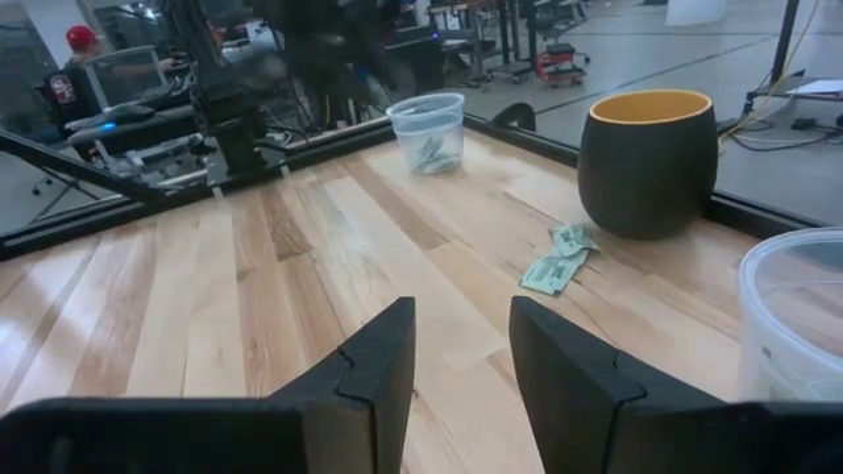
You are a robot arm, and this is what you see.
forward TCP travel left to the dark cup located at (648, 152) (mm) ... 218
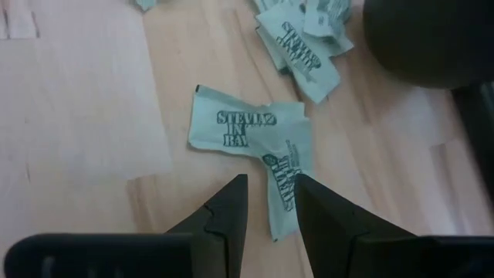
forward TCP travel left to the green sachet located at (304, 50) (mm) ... 66
